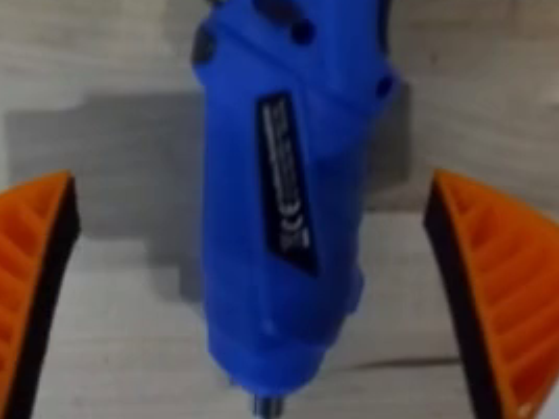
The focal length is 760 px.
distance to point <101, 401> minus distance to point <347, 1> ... 87 mm
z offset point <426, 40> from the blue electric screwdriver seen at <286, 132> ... 34 mm
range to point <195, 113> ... 237 mm
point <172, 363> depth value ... 271 mm
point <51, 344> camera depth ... 263 mm
